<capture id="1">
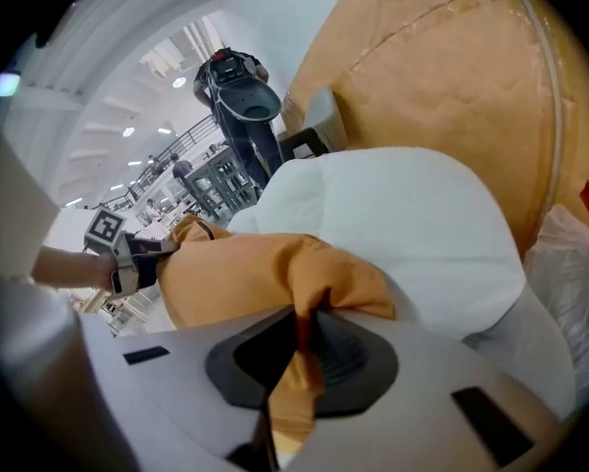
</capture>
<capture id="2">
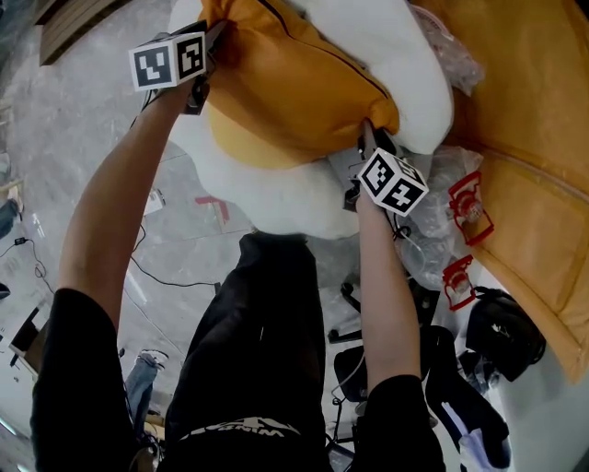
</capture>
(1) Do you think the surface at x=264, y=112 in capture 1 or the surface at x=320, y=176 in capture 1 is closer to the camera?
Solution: surface at x=320, y=176 in capture 1
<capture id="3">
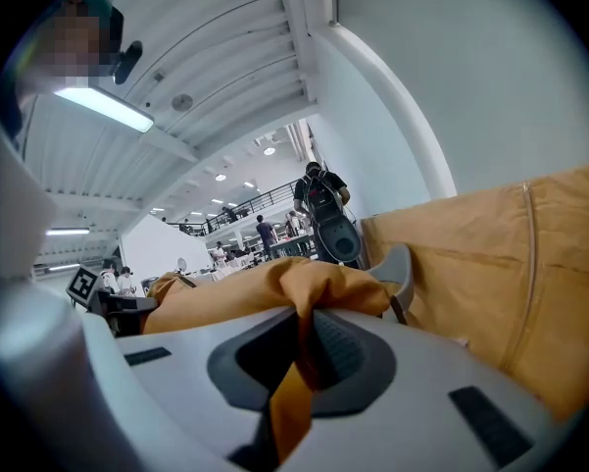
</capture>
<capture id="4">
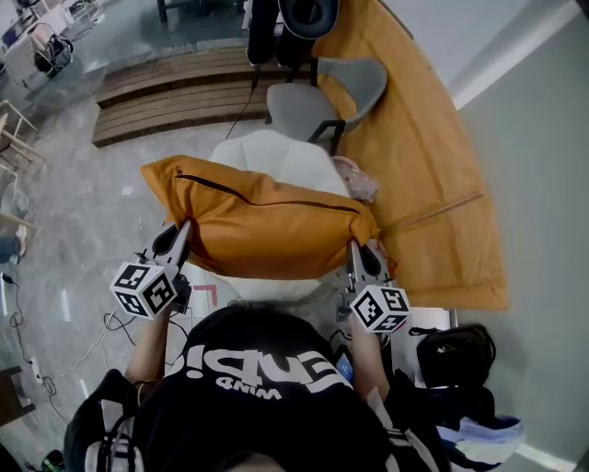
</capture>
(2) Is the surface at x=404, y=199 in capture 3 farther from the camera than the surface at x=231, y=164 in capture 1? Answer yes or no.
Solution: no
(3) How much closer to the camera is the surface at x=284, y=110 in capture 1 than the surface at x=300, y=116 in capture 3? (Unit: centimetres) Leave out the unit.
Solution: 70
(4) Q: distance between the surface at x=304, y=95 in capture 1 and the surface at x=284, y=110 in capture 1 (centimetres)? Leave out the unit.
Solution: 48
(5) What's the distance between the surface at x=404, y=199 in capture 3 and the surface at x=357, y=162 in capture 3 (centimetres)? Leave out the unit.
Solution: 70
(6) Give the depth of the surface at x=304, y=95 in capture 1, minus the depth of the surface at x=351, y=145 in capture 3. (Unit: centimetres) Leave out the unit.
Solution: -53
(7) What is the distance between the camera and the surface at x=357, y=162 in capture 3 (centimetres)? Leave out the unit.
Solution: 122
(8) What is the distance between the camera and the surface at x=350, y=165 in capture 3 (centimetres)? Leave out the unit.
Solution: 146
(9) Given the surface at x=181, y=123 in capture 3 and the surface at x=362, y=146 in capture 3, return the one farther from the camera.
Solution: surface at x=181, y=123 in capture 3
